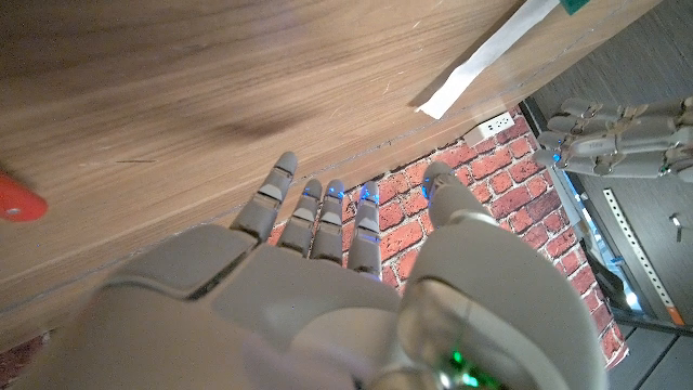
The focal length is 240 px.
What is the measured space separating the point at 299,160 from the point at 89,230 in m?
0.203

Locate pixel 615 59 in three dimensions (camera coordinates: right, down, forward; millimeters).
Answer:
(1392, -701, 1266)

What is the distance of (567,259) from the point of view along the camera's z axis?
825 mm

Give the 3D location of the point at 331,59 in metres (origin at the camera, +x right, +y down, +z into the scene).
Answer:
(-0.013, -0.091, 0.164)

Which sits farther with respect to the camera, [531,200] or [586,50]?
[531,200]

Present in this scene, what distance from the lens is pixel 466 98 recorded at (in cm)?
41.0

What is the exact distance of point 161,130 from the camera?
151mm

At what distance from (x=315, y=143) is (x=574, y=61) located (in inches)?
27.16

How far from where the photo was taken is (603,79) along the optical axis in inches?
52.55

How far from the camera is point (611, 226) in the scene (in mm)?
1383

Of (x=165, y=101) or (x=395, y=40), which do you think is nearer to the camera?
(x=165, y=101)

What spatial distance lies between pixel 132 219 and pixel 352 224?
471 mm

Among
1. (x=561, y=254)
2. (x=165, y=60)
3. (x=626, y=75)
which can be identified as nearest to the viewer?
(x=165, y=60)

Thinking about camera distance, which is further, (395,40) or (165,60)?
(395,40)

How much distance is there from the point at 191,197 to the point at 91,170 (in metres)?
0.101

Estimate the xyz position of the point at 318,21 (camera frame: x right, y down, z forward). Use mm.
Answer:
(-18, -93, 132)

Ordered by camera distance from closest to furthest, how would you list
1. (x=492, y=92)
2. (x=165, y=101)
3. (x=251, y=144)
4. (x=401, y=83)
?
(x=165, y=101) → (x=251, y=144) → (x=401, y=83) → (x=492, y=92)

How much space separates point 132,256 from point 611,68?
81.95 inches

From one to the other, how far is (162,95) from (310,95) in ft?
0.315

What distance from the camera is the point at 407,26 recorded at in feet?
0.562

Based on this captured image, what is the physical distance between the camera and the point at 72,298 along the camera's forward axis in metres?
0.354

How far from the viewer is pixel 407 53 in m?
0.202

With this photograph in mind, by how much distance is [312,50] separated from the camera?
149 mm
